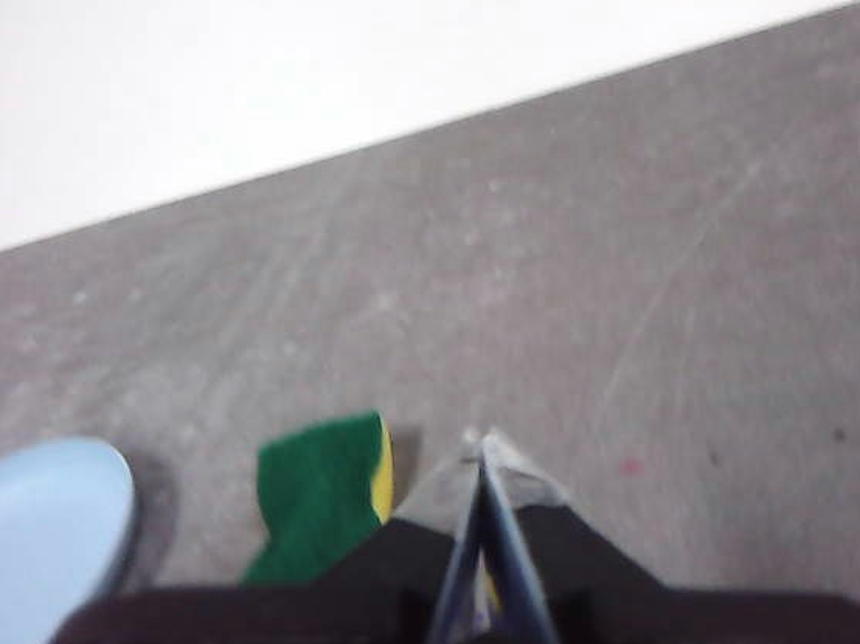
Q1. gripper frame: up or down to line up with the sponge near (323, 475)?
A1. down

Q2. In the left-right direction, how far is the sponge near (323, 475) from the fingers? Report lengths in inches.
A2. left: 3.0 inches

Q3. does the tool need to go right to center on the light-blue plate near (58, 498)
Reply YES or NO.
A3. NO

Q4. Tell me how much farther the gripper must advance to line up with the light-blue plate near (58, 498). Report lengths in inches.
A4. 9.5 inches

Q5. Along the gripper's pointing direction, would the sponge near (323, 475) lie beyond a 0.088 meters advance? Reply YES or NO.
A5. YES

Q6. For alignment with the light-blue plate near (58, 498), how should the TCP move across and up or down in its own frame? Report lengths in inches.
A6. left: 10.1 inches and down: 7.2 inches

